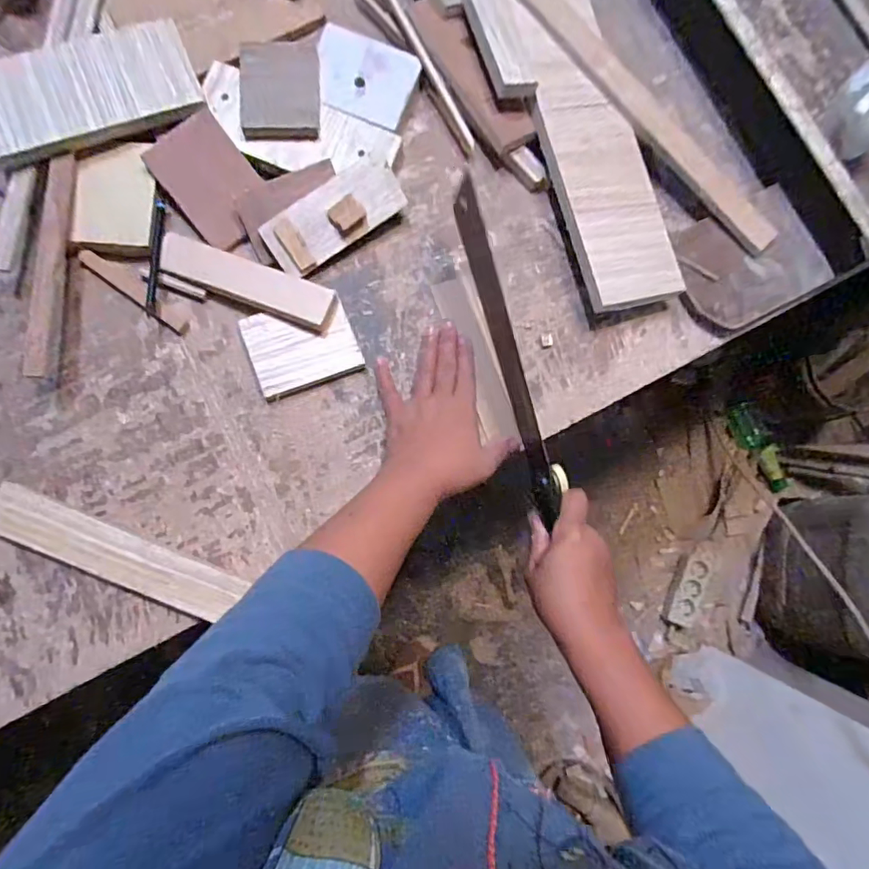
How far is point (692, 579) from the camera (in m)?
1.15
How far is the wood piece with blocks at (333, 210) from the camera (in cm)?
46.9
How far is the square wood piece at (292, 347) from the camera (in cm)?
47.2
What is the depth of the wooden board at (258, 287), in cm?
46.1
